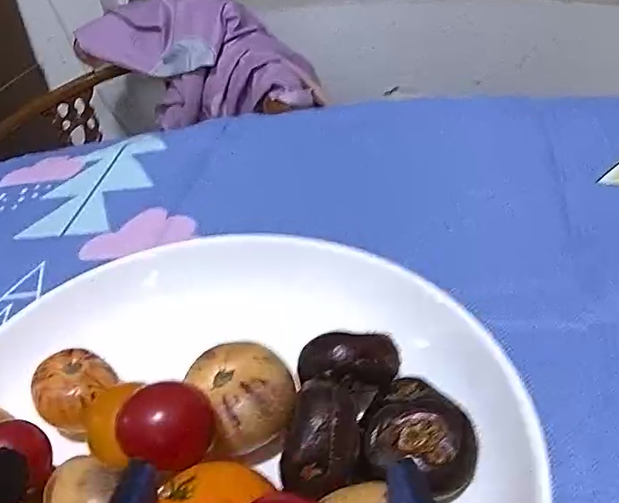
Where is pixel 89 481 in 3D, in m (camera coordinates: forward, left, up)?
(0.153, 0.069, -0.071)

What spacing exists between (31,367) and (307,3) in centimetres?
107.6

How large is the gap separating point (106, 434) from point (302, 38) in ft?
3.71

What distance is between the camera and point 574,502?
17.2 centimetres

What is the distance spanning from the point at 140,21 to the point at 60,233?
2.357 ft

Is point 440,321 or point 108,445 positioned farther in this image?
point 440,321

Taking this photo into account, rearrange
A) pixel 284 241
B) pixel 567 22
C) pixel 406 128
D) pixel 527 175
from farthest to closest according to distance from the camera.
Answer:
1. pixel 567 22
2. pixel 406 128
3. pixel 527 175
4. pixel 284 241

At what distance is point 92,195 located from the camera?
0.40m

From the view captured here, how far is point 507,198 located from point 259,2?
1.00 metres

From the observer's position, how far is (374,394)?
0.600ft

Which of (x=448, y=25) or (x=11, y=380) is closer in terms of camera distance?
(x=11, y=380)

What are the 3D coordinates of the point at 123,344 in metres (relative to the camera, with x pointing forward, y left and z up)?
(0.251, 0.089, -0.043)

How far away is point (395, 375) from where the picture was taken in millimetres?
195

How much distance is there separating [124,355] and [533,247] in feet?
0.72

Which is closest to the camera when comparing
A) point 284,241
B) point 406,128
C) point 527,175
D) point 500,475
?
point 500,475

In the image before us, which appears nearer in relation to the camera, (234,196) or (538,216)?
(538,216)

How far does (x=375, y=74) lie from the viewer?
1.19 metres

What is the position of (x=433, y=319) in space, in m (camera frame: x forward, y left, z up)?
(0.213, -0.049, -0.026)

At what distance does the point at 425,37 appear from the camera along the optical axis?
3.693 feet

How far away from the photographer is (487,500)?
160 millimetres

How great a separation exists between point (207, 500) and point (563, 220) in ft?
0.84

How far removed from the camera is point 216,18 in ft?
2.93

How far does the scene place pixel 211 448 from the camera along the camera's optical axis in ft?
0.58
